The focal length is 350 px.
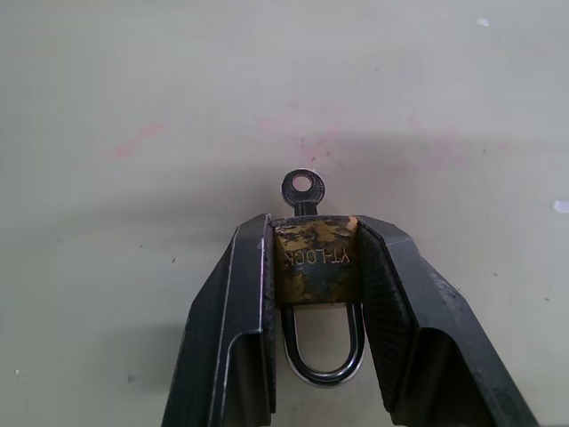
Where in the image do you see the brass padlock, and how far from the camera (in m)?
[316,261], 0.087 m

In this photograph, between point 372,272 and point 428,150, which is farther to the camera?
point 428,150

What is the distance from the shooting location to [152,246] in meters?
0.105

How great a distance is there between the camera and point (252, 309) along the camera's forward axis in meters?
0.062

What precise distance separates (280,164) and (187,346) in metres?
0.077

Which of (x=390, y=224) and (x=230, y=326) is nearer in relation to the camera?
(x=230, y=326)

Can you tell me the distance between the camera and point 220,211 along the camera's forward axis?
0.373 ft

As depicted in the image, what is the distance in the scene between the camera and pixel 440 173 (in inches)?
4.99

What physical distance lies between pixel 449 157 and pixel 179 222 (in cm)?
10.0

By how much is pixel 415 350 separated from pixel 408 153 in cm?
8.6

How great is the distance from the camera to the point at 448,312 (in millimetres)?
60

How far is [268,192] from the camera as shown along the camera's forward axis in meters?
0.118

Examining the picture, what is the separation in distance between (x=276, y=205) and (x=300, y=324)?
0.038 metres

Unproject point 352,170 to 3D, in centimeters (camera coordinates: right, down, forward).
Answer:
(2.6, -1.5, 12.5)

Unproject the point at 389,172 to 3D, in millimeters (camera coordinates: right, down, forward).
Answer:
(40, -15, 126)

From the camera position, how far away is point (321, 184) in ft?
0.351

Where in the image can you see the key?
[302,189]

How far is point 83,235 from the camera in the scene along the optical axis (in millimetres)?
105
